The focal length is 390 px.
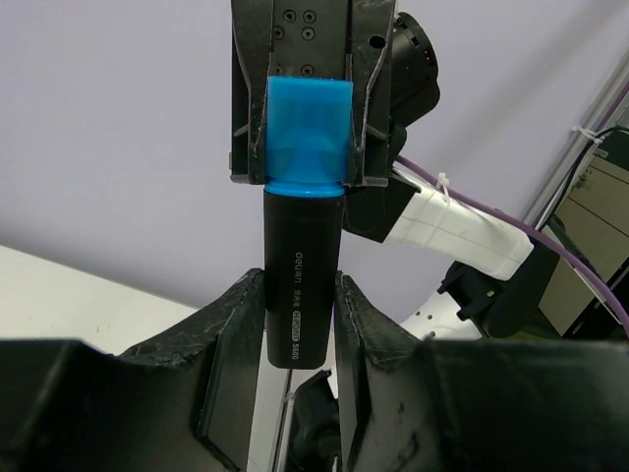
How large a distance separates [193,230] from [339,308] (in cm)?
66.8

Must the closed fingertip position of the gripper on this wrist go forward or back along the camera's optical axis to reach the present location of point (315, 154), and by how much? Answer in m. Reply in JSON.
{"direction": "back", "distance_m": 0.027}

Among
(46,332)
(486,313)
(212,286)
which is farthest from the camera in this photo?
(212,286)

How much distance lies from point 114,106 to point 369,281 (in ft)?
1.82

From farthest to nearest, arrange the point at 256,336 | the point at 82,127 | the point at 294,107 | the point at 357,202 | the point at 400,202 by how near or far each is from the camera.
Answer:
the point at 82,127, the point at 400,202, the point at 357,202, the point at 294,107, the point at 256,336

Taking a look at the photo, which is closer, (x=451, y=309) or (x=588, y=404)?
(x=588, y=404)

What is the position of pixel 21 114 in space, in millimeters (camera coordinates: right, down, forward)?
(-511, -217, 665)

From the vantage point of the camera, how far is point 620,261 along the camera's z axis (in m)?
2.74

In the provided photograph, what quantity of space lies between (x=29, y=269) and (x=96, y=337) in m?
0.21

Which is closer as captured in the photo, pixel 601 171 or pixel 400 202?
pixel 400 202

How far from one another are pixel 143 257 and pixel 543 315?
3.40m

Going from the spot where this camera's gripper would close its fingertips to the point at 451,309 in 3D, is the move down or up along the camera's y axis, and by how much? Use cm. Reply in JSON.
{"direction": "down", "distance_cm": 6.7}

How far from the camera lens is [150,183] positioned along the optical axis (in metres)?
0.70

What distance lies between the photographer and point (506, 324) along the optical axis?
438mm

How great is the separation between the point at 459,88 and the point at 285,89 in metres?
0.55

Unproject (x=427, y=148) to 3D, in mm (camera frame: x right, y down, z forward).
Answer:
(184, -148, 630)

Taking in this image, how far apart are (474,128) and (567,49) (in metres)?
0.16

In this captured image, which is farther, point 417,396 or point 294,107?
point 294,107

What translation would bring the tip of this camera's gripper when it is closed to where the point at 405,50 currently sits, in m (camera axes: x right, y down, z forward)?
(0.068, -0.144, 0.110)

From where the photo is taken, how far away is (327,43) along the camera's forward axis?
0.16 m

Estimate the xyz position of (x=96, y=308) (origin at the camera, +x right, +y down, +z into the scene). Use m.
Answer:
(-0.388, 0.123, 0.683)

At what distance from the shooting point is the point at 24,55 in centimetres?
62.2

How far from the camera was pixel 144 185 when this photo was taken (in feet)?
2.32

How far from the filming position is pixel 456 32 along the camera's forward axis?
553 mm

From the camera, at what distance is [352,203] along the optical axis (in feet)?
0.96

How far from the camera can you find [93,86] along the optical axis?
63.5cm

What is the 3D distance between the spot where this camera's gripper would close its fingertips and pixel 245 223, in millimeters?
592
